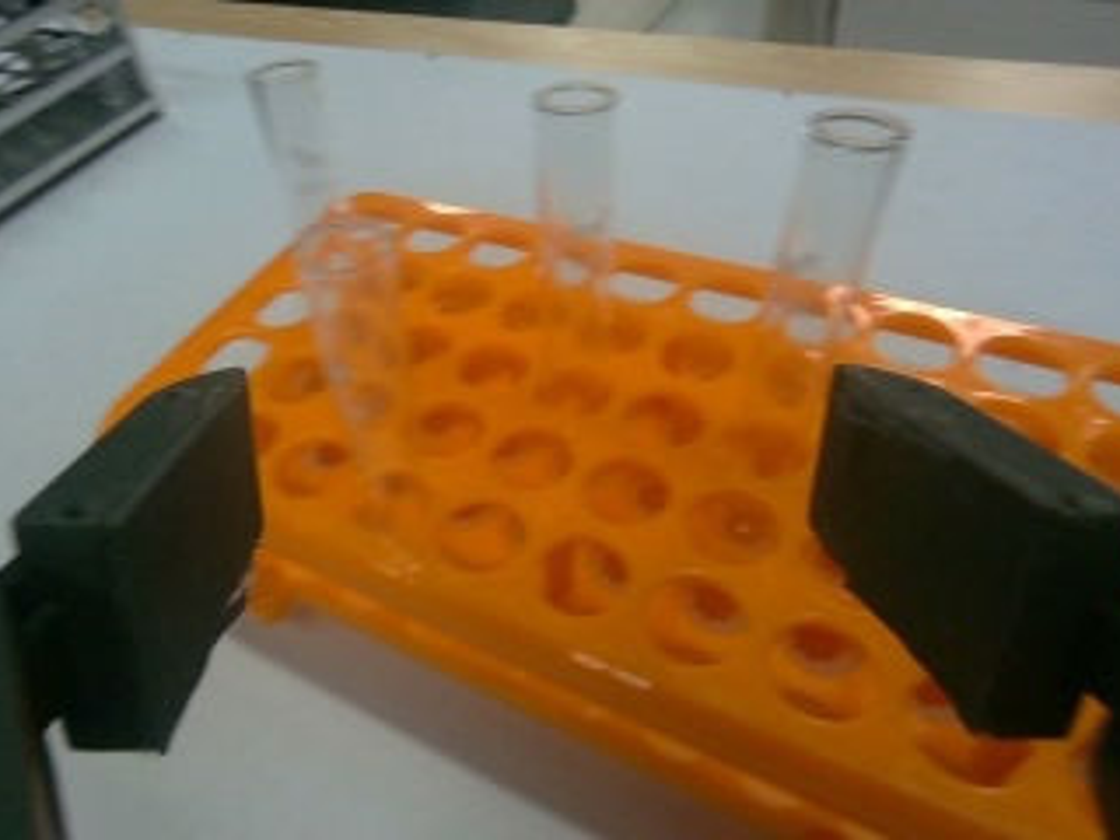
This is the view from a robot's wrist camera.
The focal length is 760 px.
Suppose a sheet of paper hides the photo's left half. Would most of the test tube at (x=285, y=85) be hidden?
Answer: Yes.
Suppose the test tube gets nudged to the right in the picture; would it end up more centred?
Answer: Yes.
